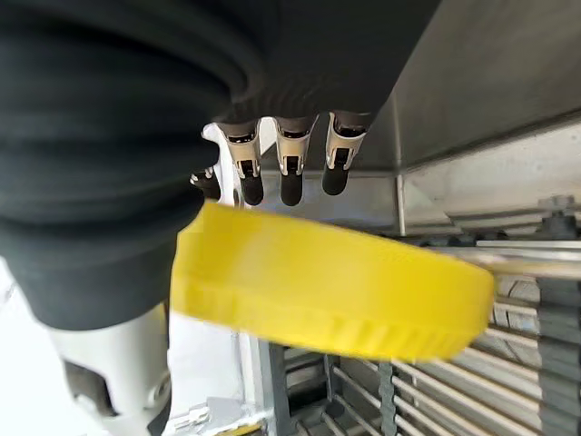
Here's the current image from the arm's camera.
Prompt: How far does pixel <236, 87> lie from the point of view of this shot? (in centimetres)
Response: 6.6 centimetres.

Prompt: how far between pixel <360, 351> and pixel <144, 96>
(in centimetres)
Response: 9.7 centimetres.

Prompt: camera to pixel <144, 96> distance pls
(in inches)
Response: 1.8 inches.

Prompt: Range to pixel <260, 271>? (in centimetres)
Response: 10.0 centimetres.

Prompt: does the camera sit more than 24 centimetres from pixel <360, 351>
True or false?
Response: False.

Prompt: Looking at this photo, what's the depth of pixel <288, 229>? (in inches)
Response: 3.9 inches.

